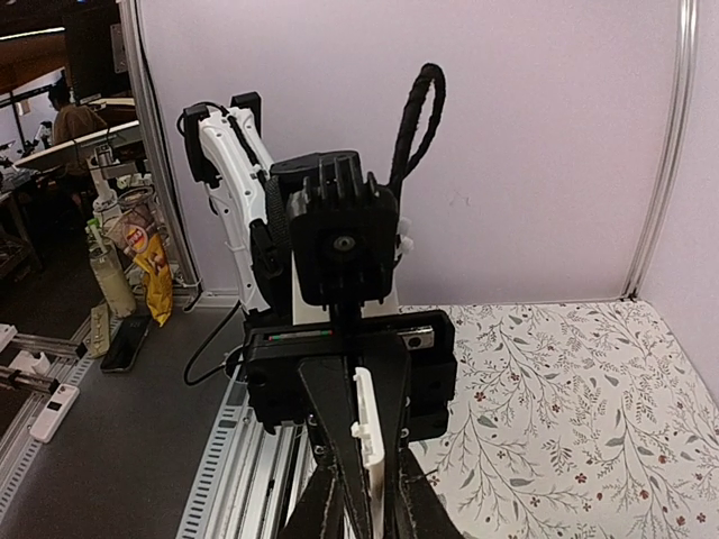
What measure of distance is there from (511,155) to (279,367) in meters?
0.621

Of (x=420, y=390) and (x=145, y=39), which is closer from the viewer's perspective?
(x=420, y=390)

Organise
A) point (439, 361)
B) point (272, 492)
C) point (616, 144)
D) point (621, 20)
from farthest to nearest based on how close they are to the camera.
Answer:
point (616, 144) > point (621, 20) > point (272, 492) > point (439, 361)

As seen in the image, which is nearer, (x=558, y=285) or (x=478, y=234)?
(x=478, y=234)

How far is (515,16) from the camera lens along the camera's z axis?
0.505m

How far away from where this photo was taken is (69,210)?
300.7 cm

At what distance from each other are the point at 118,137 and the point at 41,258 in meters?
2.970

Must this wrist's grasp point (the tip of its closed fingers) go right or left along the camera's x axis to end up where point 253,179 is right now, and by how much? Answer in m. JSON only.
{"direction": "left", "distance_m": 0.101}

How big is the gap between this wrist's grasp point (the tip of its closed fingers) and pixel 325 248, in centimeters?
7.0

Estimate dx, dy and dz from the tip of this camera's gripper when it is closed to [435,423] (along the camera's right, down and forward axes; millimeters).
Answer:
(38, 30, 94)

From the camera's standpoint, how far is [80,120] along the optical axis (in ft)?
7.507

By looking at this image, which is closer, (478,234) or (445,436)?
(445,436)

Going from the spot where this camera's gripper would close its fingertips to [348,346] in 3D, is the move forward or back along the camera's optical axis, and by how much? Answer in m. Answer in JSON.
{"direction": "forward", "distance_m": 0.069}

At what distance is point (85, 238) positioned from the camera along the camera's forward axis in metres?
2.950

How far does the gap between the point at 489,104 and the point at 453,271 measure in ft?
1.120

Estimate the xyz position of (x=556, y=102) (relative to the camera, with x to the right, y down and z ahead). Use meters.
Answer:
(0.347, -0.291, 0.578)

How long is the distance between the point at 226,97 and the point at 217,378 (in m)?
0.496

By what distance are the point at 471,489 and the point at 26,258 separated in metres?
3.655

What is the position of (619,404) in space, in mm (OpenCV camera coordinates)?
(424, 227, 503)

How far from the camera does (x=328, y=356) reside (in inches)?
6.17

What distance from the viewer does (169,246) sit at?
2.700 feet

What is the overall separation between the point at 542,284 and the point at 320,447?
74.7 cm

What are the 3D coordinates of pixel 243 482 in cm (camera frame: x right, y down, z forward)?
(-16.1, 29.5, 45.2)

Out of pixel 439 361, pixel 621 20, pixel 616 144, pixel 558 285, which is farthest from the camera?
pixel 558 285

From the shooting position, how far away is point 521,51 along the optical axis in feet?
1.761

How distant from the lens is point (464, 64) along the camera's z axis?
56.1 cm

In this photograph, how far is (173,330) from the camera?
2.373ft
